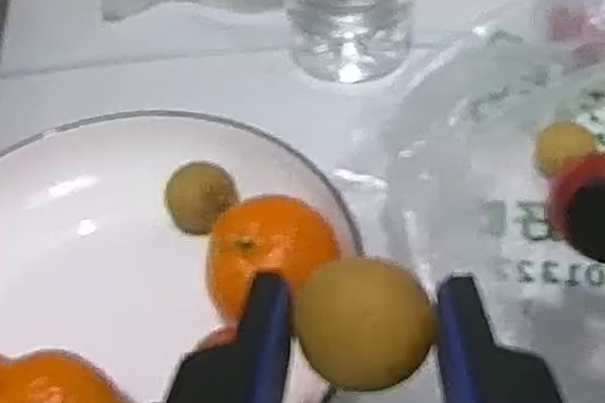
**If you pull the white plate at (x=58, y=242) toward the centre of the photo, on which side of it are you, right or left?**
right

**Which side edge of the image is the white plate at (x=58, y=242) close to, right or left?**
left

**If the yellow fruit at (x=365, y=324) and the orange at (x=271, y=232) swapped places, would the yellow fruit at (x=365, y=324) end up farther from the camera than it is now?**
yes

**If a depth cutoff kept only the closer of the yellow fruit at (x=365, y=324) and the orange at (x=271, y=232), would the yellow fruit at (x=365, y=324) be kept?**
yes

**From the camera's view, does putting your hand on the left side of the yellow fruit at (x=365, y=324) and pushing move the yellow fruit at (x=365, y=324) toward the orange at (x=271, y=232)?**
no

**Should I tell a person facing the camera to turn to their right from the orange at (x=271, y=232) to find the yellow fruit at (x=365, y=324)?**
no

